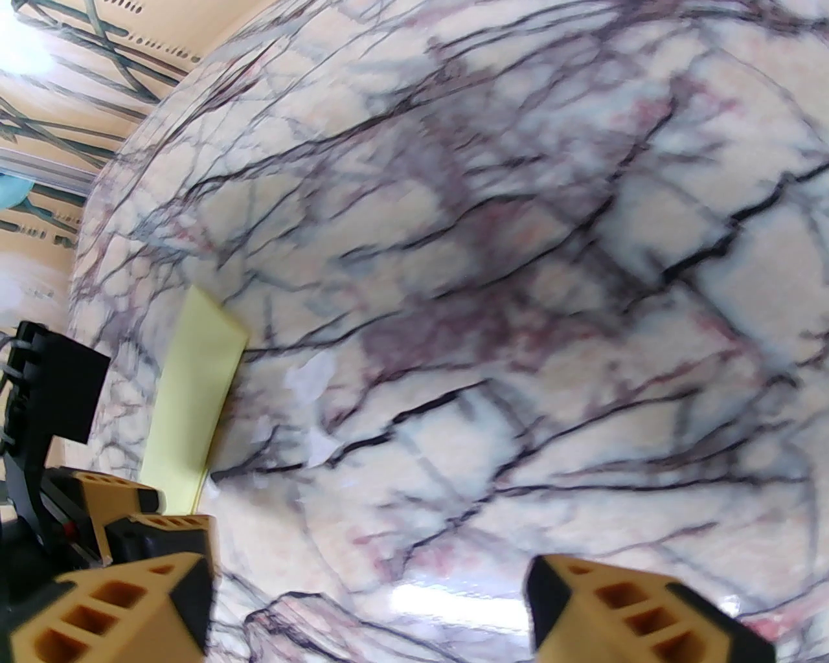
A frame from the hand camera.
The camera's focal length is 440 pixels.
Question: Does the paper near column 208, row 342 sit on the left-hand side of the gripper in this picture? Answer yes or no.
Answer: yes

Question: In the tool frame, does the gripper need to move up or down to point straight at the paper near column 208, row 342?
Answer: down

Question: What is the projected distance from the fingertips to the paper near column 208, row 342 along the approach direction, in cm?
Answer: 19.4 centimetres

